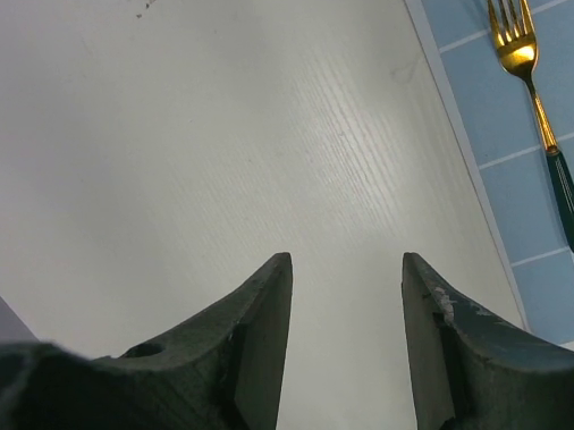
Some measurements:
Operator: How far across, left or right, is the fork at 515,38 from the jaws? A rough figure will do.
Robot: 10 centimeters to the right
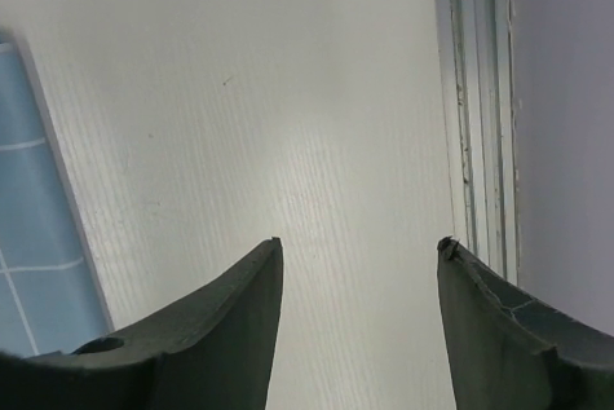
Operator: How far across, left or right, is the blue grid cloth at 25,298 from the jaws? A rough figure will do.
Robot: 23 centimeters to the left
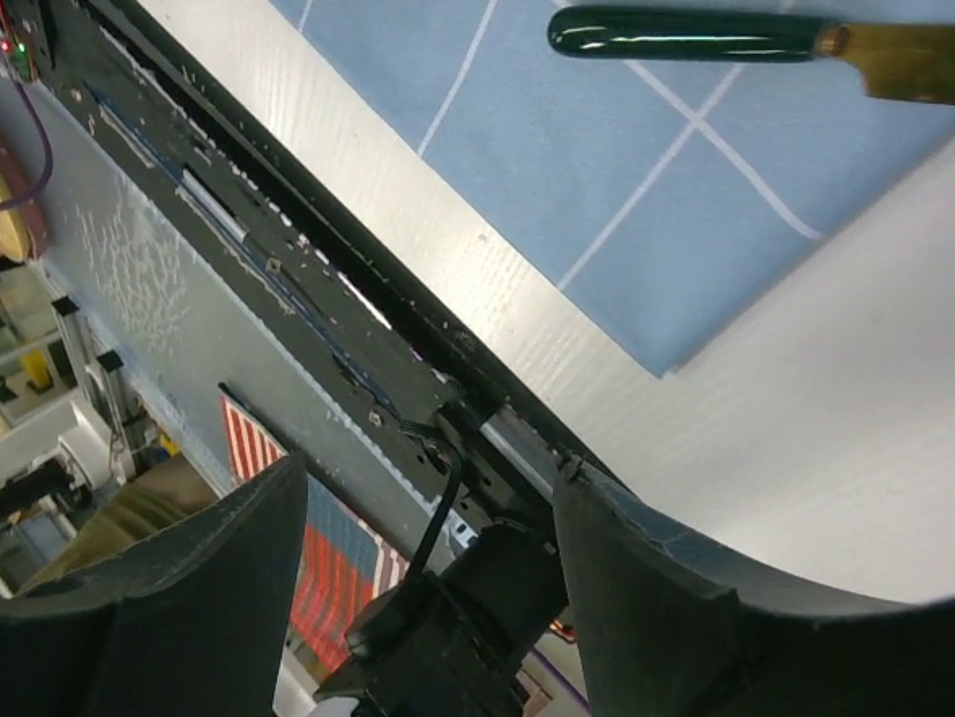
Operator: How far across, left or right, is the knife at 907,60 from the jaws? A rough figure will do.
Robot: 11 centimeters to the right
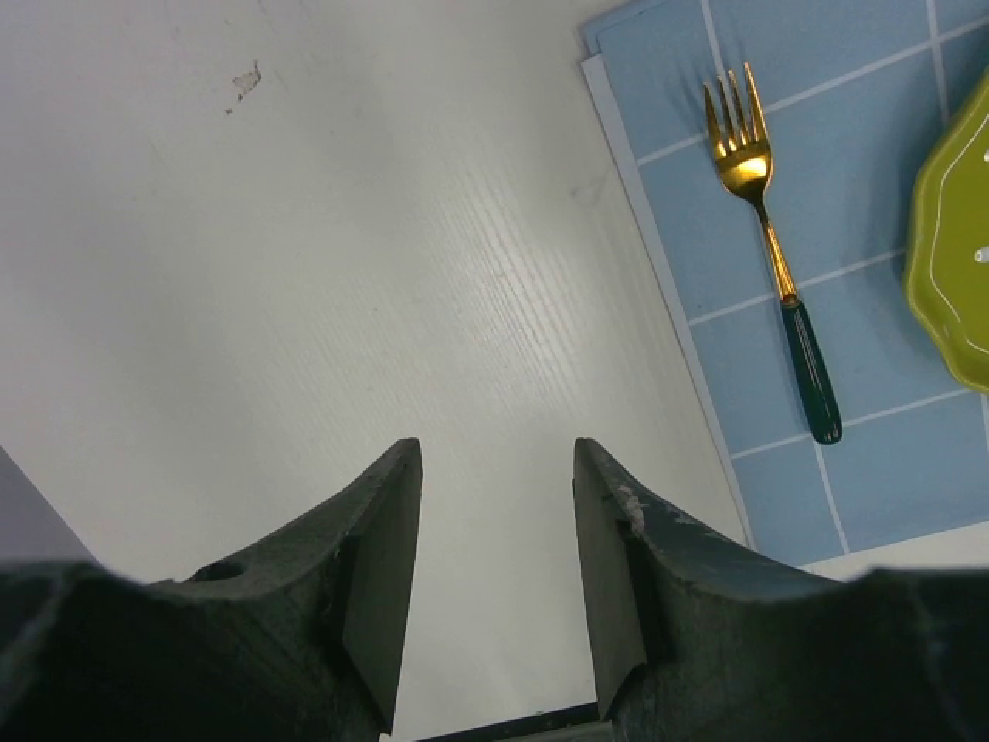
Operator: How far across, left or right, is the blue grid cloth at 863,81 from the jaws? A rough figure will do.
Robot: 16 centimeters to the right
